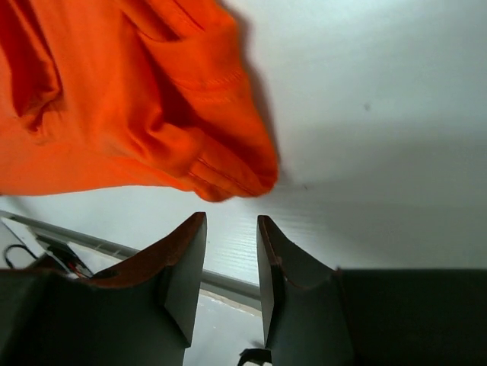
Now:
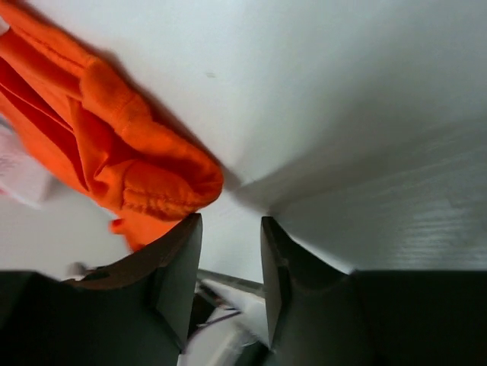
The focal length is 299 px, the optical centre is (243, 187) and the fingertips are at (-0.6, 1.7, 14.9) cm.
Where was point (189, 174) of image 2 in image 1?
[252, 163]
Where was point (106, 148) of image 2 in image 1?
[157, 99]
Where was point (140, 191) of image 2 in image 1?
[213, 167]
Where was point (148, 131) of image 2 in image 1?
[243, 112]
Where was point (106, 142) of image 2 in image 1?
[156, 92]
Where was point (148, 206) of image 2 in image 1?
[212, 184]
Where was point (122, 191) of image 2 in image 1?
[193, 161]
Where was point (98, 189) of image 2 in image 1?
[153, 147]
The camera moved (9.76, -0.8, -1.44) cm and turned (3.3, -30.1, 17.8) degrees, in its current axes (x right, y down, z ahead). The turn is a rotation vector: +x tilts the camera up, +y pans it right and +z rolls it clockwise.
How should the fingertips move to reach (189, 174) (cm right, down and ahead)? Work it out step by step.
Same point in image 1: (252, 163)
Lens distortion: small
Without the rotation = (252, 163) rotated by (-3.3, 30.1, -17.8) degrees = (418, 149)
Disparity in x = 418 - 189 = 229 px
Pixels from centre = 418 - 243 = 175 px
Depth = (focal length * move right - pixels from centre * move ahead) / disparity = (299 * 9.76 - 175 * (-1.44)) / 229 = (2918.24 - (-252)) / 229 = 3170.24 / 229 = 13.8 cm
Right of the camera = (x - centre x) * depth / focal length = (189 - 243) * 13.8 / 299 = -2.5 cm
Down from the camera = (y - centre y) * depth / focal length = (174 - 187) * 13.8 / 299 = -0.6 cm
Offset = (right, down, depth) - fingertips = (-2.5, -0.6, 13.8) - (-0.6, 1.7, 14.9) = (-1.9, -2.3, -1.1) cm
Between the fingers? no
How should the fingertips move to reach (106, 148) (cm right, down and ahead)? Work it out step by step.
Same point in image 1: (157, 99)
Lens distortion: small
Without the rotation = (157, 99) rotated by (-3.3, 30.1, -17.8) degrees = (296, 125)
Disparity in x = 296 - 106 = 190 px
Pixels from centre = 296 - 243 = 53 px
Depth = (focal length * move right - pixels from centre * move ahead) / disparity = (299 * 9.76 - 53 * (-1.44)) / 190 = (2918.24 - (-76.32)) / 190 = 2994.56 / 190 = 15.8 cm
Right of the camera = (x - centre x) * depth / focal length = (106 - 243) * 15.8 / 299 = -7.2 cm
Down from the camera = (y - centre y) * depth / focal length = (148 - 187) * 15.8 / 299 = -2.1 cm
Offset = (right, down, depth) - fingertips = (-7.2, -2.1, 15.8) - (-0.6, 1.7, 14.9) = (-6.6, -3.8, 0.9) cm
Between the fingers? no
